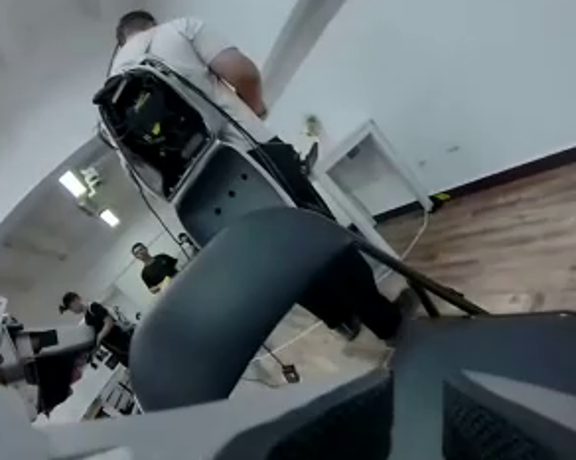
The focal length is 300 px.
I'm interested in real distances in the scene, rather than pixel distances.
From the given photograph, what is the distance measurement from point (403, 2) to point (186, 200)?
4.167 ft

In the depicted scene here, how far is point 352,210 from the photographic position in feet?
5.515

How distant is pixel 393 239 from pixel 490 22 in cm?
150.6

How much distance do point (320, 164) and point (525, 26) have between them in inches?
47.98

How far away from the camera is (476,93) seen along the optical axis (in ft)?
3.807

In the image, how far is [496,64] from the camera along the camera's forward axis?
38.90 inches

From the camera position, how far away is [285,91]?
7.498 ft

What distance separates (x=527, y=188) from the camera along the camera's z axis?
1.146 meters

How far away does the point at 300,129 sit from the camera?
8.135 feet

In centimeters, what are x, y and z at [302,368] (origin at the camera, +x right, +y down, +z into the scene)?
(4.8, 80.8, 172.7)

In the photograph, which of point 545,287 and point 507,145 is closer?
point 545,287

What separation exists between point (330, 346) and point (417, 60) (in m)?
1.628

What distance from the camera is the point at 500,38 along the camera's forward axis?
0.902 metres

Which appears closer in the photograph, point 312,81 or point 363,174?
point 312,81

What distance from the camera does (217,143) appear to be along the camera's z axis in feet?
2.842

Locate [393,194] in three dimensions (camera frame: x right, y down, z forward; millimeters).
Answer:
(782, -275, 2166)

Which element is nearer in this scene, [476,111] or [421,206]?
[476,111]
